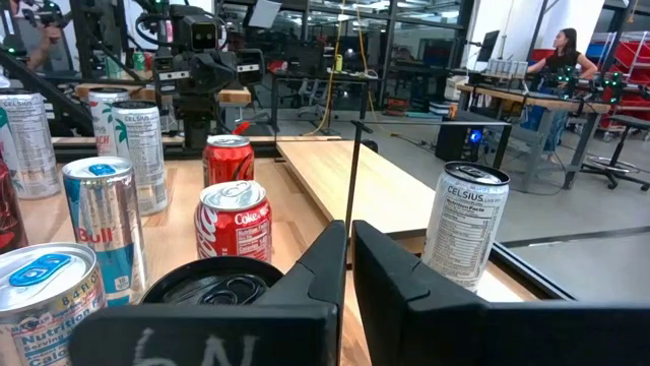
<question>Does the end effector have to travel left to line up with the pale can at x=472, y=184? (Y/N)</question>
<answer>N</answer>
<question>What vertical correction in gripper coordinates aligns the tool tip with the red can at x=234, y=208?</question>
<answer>The gripper's vertical error to the red can at x=234, y=208, expressed in its own frame, is 55 millimeters down.</answer>
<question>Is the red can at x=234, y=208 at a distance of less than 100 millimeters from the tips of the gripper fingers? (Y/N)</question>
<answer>N</answer>
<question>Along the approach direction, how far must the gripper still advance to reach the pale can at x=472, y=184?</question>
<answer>Looks like 147 millimeters.</answer>
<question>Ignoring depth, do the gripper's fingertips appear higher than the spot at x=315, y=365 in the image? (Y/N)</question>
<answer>Y.</answer>
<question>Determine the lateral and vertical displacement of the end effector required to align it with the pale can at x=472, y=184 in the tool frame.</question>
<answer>Move the gripper 107 millimeters right and 38 millimeters down.</answer>
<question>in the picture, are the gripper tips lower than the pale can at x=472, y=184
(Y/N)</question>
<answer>Y.</answer>
